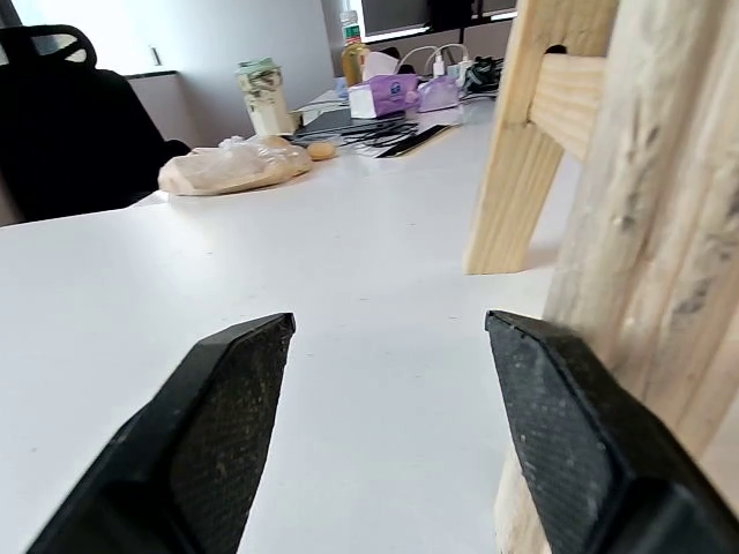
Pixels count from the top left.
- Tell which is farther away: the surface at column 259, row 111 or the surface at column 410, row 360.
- the surface at column 259, row 111
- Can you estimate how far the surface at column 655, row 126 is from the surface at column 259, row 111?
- approximately 74.2 centimetres
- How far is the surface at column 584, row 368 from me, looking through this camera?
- approximately 6.3 centimetres
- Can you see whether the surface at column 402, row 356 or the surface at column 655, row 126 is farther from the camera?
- the surface at column 402, row 356
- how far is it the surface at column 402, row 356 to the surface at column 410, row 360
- approximately 0.5 centimetres
